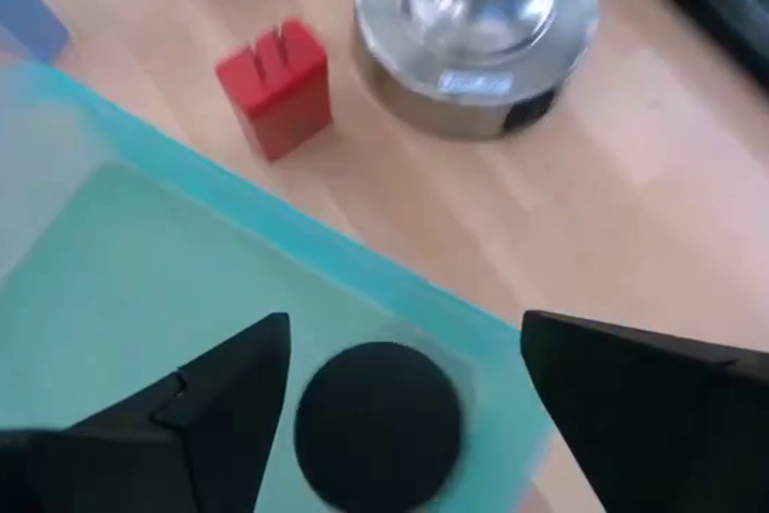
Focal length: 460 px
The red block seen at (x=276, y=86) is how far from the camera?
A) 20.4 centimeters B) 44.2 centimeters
A
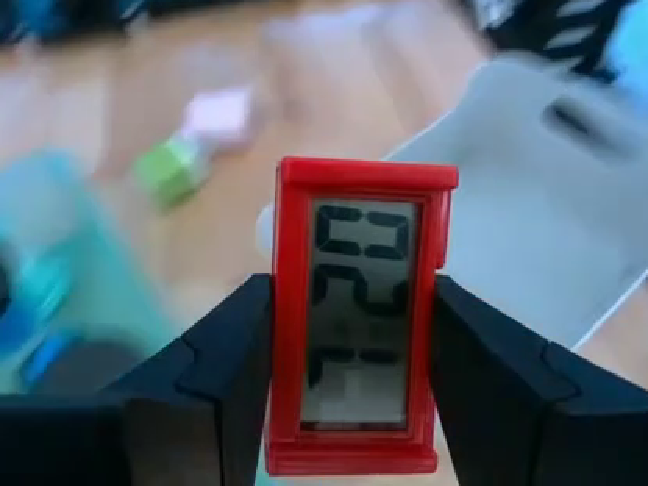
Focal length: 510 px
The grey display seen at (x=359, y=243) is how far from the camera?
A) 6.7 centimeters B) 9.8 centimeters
B
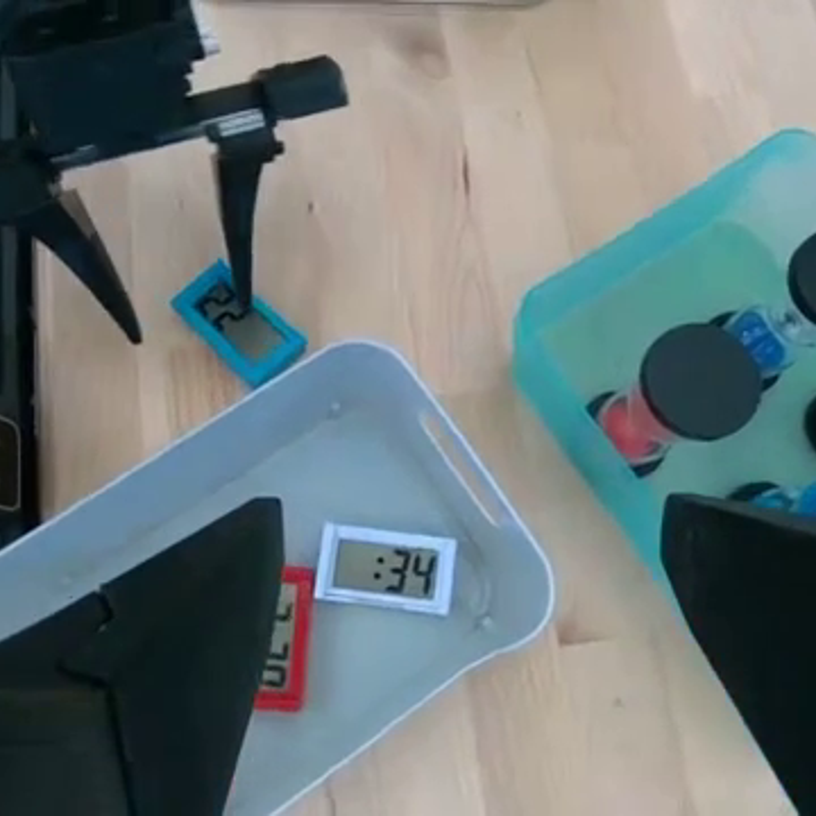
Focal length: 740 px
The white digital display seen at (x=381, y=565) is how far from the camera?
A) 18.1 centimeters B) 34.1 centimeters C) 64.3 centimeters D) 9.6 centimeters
B
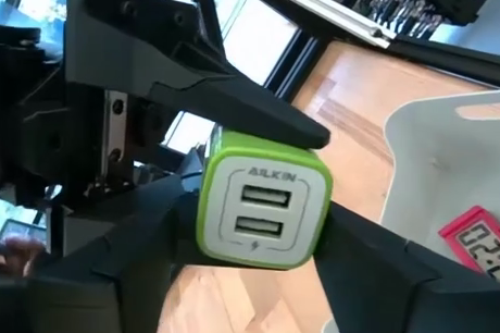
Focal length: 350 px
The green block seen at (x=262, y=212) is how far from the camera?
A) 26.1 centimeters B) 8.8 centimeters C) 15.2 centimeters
B
